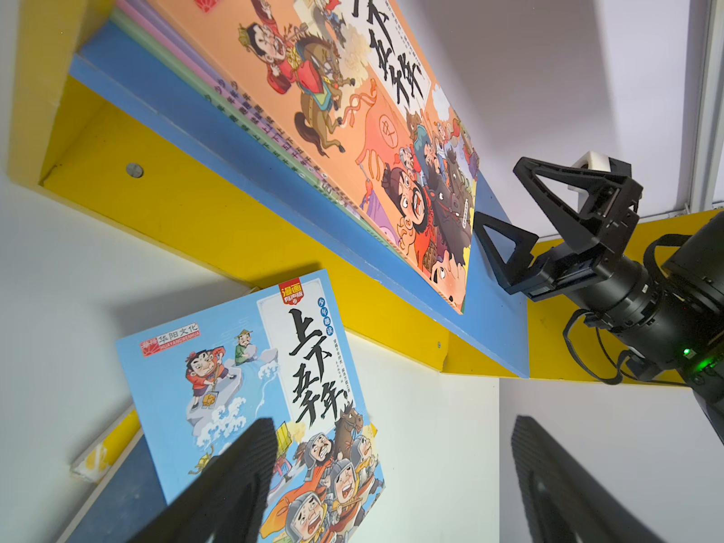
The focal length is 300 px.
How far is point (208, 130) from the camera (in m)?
0.124
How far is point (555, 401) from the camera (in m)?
0.663
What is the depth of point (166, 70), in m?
0.115
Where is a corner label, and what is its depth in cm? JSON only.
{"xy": [170, 339], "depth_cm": 20.1}
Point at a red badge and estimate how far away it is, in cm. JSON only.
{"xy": [291, 293], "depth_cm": 28.1}
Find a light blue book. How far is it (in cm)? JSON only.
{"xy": [257, 391], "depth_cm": 24.0}
